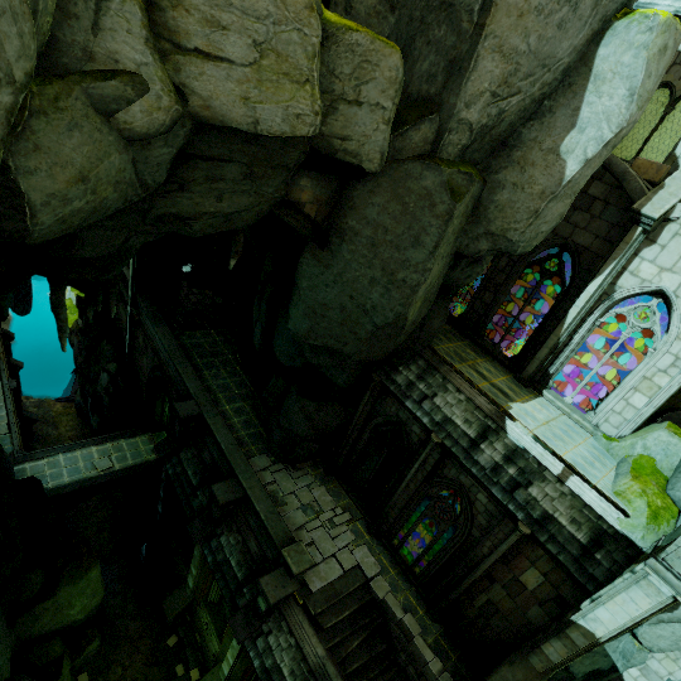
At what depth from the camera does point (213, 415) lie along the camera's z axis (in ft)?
57.9

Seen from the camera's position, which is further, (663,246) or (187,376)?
(187,376)

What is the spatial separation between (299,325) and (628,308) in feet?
33.9

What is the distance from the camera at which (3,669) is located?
37.5 ft

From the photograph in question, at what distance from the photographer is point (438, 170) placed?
9.95m

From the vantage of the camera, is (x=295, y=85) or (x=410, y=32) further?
(x=410, y=32)

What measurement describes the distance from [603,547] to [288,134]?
12.6 m

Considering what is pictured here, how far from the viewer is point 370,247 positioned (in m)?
10.9

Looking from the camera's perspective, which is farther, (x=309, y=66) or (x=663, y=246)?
(x=663, y=246)

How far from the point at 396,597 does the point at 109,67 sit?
16571 millimetres

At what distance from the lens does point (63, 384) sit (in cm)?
3364

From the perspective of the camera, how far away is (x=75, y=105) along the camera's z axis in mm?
5109

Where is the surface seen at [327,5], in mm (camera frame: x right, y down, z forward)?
(-354, -8307, 10617)

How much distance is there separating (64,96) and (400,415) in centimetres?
1268

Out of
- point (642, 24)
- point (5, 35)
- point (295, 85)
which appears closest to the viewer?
point (5, 35)

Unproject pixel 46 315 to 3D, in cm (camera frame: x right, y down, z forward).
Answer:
(-2974, -235, 4005)

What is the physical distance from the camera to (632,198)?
12.4m

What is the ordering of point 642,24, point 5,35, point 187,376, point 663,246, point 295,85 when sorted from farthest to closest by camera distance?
point 187,376 > point 663,246 > point 642,24 > point 295,85 > point 5,35

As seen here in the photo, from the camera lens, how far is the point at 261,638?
13.3m

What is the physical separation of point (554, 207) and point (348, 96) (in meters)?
5.91

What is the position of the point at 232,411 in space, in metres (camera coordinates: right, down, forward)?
(-5.25, 3.52, 19.23)

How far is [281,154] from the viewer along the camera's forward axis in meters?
8.50

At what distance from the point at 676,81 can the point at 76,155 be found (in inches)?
711
